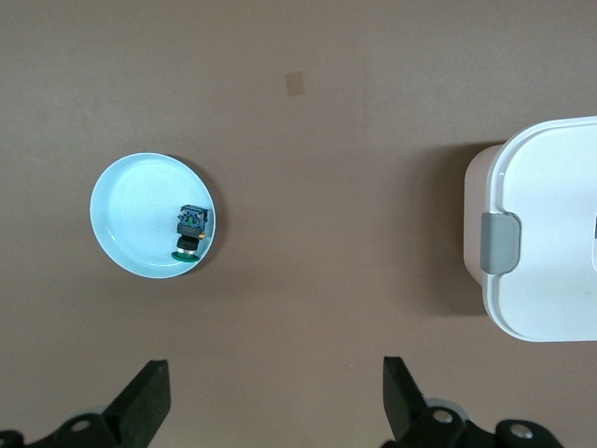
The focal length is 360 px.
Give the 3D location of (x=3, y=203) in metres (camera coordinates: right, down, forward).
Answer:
(-0.454, -0.038, 0.546)

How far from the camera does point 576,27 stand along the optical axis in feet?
1.513

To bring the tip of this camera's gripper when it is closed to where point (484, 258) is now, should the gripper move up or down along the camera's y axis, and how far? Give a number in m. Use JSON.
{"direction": "up", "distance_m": 0.031}

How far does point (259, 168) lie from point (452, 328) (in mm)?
378

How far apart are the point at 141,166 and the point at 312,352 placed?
0.383 meters

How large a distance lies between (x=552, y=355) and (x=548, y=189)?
340mm

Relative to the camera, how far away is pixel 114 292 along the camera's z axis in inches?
22.32

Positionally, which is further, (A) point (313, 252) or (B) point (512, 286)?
(A) point (313, 252)

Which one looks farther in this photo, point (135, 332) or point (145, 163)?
point (135, 332)

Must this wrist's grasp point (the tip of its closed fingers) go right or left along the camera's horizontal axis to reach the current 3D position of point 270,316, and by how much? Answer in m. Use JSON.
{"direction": "left", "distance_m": 0.038}

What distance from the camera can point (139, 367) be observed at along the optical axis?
23.28 inches

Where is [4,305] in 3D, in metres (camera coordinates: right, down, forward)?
(-0.481, 0.126, 0.581)

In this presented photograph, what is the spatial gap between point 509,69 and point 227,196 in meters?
0.421

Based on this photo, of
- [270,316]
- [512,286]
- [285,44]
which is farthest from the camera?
[270,316]

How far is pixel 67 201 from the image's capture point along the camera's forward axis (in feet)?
1.773

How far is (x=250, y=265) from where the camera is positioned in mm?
547

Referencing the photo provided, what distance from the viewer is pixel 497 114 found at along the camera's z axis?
486 millimetres

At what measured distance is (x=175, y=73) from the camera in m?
0.496

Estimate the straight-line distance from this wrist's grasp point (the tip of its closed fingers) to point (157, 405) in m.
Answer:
0.053

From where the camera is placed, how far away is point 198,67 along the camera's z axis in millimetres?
493

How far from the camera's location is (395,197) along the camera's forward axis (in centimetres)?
51.6

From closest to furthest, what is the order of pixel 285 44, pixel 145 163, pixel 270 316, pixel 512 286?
1. pixel 512 286
2. pixel 285 44
3. pixel 145 163
4. pixel 270 316

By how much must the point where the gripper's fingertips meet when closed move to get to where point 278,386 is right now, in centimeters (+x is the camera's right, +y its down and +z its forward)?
(-2.7, 19.6, 42.2)

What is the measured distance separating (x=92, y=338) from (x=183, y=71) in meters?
0.443

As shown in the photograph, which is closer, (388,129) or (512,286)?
(512,286)

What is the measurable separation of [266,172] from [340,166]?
10.5 cm

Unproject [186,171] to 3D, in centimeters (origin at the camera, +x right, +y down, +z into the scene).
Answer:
(-16.6, -8.2, 51.9)
